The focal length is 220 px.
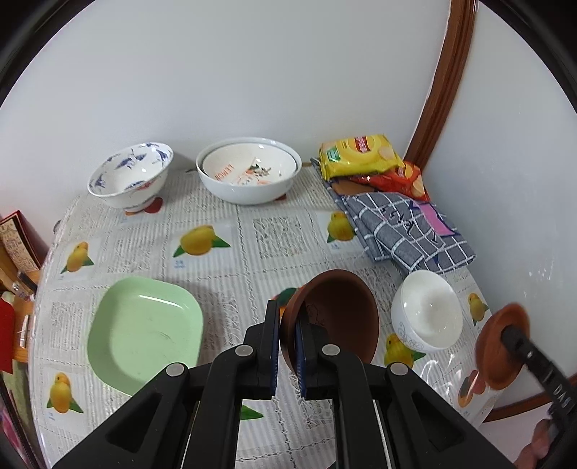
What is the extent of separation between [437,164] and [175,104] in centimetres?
71.7

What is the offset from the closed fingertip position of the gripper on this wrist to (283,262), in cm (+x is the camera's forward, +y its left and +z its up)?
(19.7, 0.2, 1.9)

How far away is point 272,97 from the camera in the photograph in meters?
0.391

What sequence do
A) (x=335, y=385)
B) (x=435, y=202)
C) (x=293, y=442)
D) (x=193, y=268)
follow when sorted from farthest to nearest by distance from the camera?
(x=435, y=202) → (x=193, y=268) → (x=293, y=442) → (x=335, y=385)

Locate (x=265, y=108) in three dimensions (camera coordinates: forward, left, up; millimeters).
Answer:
(408, 42, 309)

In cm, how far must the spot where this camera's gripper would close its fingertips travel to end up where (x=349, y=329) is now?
4.2

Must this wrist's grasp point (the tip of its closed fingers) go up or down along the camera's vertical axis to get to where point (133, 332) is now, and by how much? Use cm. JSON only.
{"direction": "down", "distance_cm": 6.5}

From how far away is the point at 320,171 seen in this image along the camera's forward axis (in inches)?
19.43

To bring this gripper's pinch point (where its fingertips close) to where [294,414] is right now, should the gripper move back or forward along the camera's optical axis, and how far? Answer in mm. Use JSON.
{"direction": "forward", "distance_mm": 69}

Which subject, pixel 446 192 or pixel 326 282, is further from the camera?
pixel 446 192

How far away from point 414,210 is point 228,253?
36.7 centimetres

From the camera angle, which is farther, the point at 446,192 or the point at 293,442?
the point at 446,192

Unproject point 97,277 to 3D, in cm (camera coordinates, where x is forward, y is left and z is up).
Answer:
(25.3, 29.3, -4.2)

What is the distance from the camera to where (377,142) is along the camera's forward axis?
417mm

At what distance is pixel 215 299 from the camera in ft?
0.900

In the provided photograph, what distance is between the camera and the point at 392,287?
0.323 m

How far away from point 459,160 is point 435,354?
1.728 feet

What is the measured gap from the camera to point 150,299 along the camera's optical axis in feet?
0.785

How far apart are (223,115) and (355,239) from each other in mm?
368

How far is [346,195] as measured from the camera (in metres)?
0.399

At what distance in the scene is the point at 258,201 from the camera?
365 millimetres

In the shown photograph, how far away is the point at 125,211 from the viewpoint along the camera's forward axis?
1.131 ft

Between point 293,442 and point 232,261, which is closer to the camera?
point 293,442

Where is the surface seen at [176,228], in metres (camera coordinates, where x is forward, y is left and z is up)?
(0.338, 0.182, 0.038)

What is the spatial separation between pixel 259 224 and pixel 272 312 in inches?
10.72

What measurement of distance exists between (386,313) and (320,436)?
196 mm

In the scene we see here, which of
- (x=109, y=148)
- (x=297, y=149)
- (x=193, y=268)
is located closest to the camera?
(x=193, y=268)
